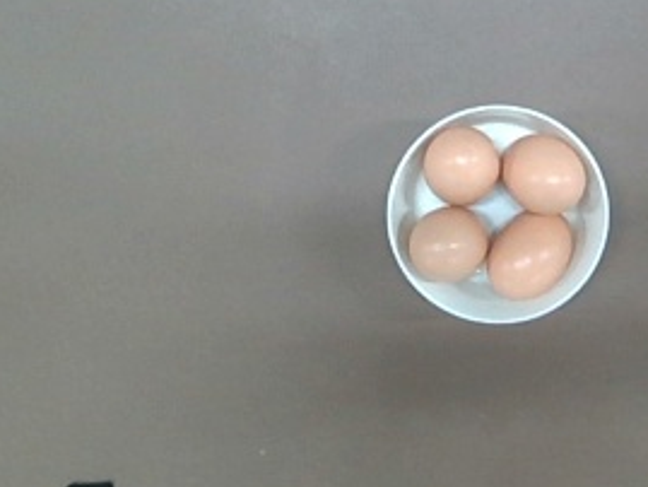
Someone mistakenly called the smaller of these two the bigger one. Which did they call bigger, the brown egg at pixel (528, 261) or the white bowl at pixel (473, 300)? the brown egg
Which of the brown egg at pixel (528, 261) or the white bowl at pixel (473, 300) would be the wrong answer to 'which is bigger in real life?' the brown egg
